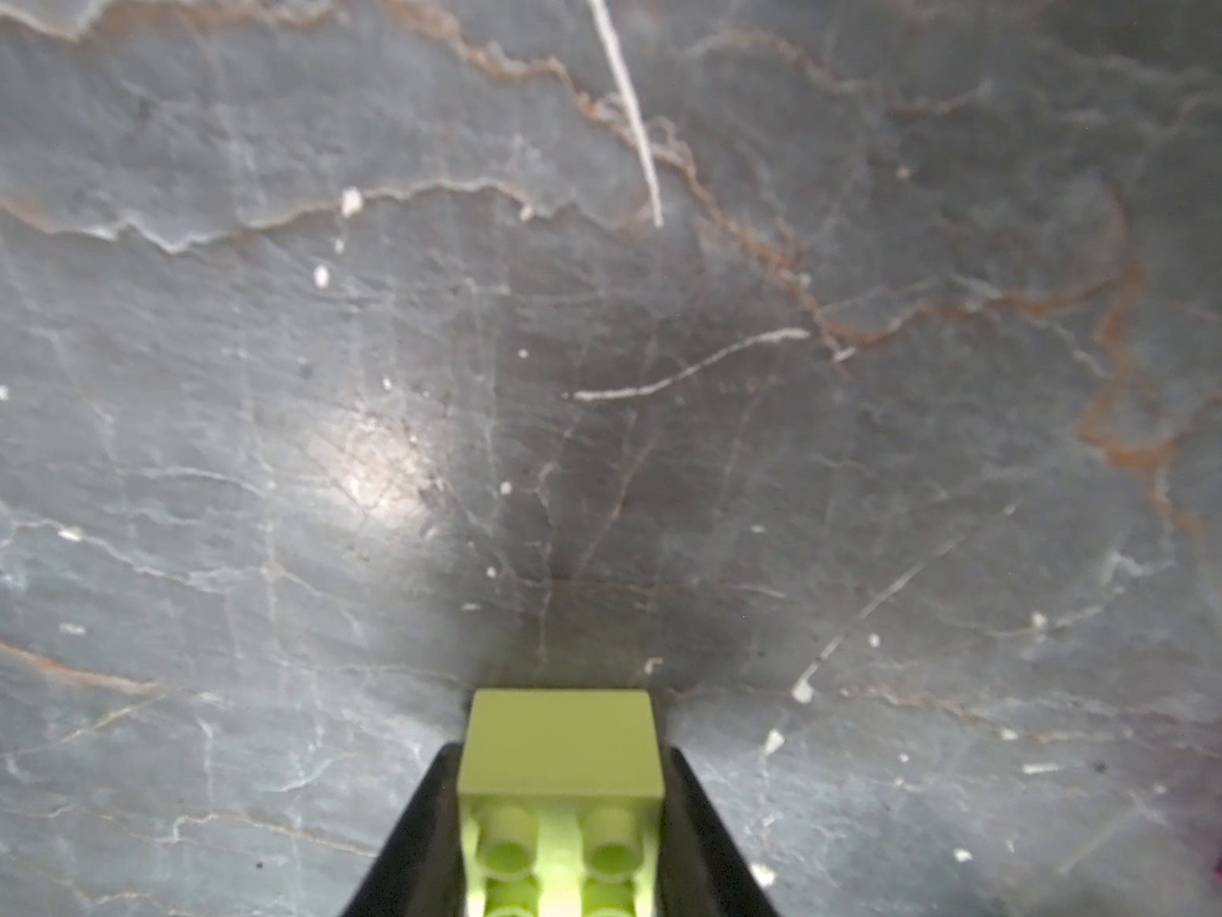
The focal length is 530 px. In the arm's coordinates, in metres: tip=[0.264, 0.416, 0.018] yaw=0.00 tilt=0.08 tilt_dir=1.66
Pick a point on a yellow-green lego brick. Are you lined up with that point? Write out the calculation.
Yellow-green lego brick: at (561, 733)
Where the gripper would land: (572, 770)
Offset right in the image ≈ -0.002 m
Offset up in the image ≈ 0.012 m
Image right, in the arm's axes = (cos(yaw), sin(yaw)) = (cos(0.00), sin(0.00)) = (1.000, 0.000)
Image up, in the arm's axes = (-sin(yaw), cos(yaw)) = (0.000, 1.000)
Move = offset right × image right + offset up × image up = -0.002 × (1.000, 0.000) + 0.012 × (0.000, 1.000) = (-0.002, 0.012) m
Target = tip + move = (0.264, 0.416) + (-0.002, 0.012) = (0.262, 0.428) m
Distance to move = √((-0.002)² + 0.012²) = 0.012 m
Lined up (within 0.02 m)? 0.012 < 0.02, so yes
